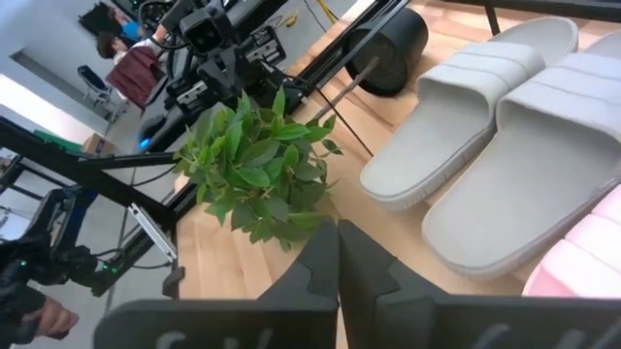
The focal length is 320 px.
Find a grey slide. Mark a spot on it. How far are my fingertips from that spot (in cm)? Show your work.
Where the fingertips would meet: at (338, 230), depth ≈ 10.9 cm
Grey slide: at (447, 130), depth ≈ 32.7 cm
Forward = object depth − fingertip depth = 32.7 − 10.9 = 21.8 cm
Right of the fingertips ≈ 13.6 cm
Down from the fingertips ≈ -6.7 cm
Total distance = √(forward² + right² + down²) = √(21.8² + 13.6² + (-6.7)²) = 26.6 cm
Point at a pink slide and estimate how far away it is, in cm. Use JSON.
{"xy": [576, 271], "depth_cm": 19.0}
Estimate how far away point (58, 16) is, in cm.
414.7
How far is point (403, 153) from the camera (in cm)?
34.4
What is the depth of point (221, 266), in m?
0.55
